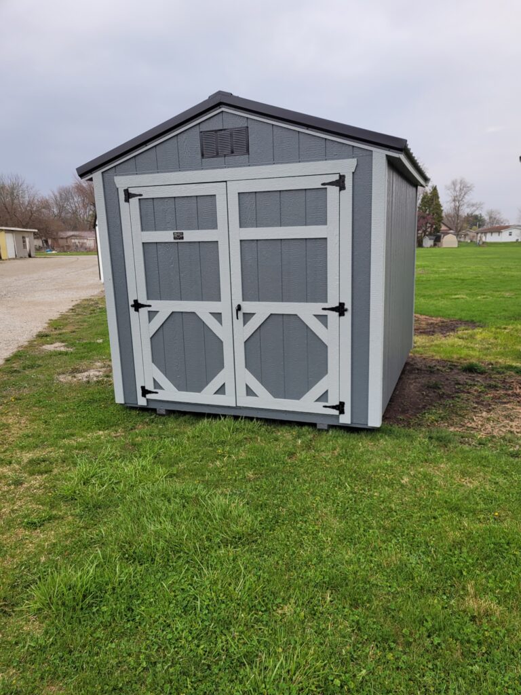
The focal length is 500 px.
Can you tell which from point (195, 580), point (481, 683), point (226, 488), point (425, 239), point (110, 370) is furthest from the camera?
point (425, 239)

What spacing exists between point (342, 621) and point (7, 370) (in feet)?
21.4

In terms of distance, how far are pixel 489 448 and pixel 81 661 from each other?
11.0ft

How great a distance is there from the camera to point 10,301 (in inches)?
634

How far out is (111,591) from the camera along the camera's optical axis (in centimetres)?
247

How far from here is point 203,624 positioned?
7.43 feet

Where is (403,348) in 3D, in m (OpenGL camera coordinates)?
(1.81, -0.01, -6.36)

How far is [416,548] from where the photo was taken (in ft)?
9.03

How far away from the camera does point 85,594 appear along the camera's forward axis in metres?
2.47

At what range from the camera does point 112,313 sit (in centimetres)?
510

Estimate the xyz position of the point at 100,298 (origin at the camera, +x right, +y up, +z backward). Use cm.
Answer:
(-523, 160, -1634)

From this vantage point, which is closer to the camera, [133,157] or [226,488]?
[226,488]

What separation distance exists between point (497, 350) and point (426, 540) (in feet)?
18.2

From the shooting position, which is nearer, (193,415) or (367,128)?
(367,128)

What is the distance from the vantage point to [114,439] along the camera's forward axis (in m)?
4.54

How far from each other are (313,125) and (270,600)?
343 centimetres

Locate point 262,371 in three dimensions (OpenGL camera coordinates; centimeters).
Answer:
(2, -22, -467)

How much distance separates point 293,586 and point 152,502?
1.19 meters

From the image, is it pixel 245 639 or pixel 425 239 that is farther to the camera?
pixel 425 239

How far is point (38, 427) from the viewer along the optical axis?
4.89m

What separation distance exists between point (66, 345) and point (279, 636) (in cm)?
782

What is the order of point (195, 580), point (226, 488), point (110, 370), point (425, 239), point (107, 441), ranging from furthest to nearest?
point (425, 239)
point (110, 370)
point (107, 441)
point (226, 488)
point (195, 580)

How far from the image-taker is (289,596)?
242 cm
